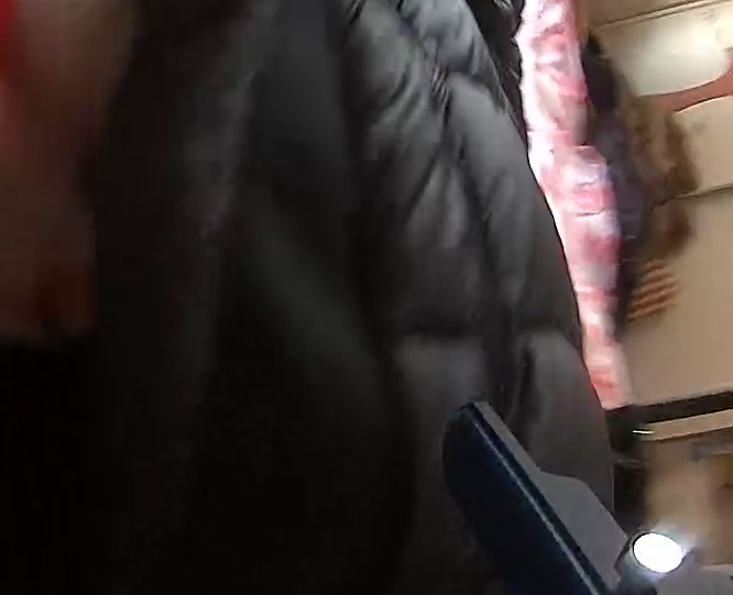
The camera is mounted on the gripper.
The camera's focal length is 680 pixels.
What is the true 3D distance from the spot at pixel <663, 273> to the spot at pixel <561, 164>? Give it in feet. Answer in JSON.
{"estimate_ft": 2.4}
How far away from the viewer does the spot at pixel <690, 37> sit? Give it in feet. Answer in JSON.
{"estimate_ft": 5.8}
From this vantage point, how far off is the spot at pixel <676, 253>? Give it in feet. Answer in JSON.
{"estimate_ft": 5.7}
